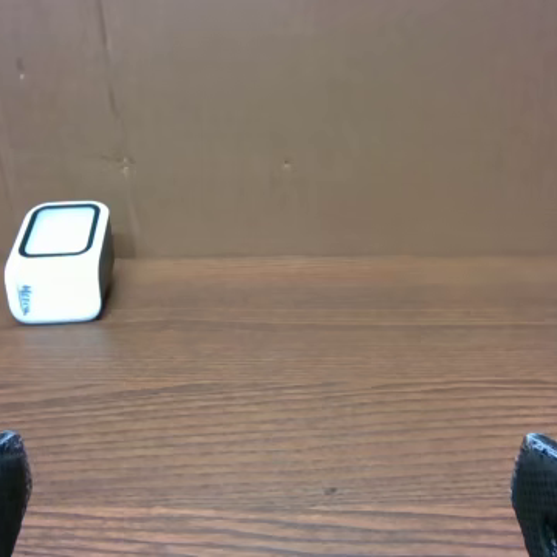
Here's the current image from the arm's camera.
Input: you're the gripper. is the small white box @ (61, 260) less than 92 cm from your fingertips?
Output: yes
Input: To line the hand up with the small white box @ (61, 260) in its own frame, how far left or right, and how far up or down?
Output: left 20.3 cm, then down 11.6 cm
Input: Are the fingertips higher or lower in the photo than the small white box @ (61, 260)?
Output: lower
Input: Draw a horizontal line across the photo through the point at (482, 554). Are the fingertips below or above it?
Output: above
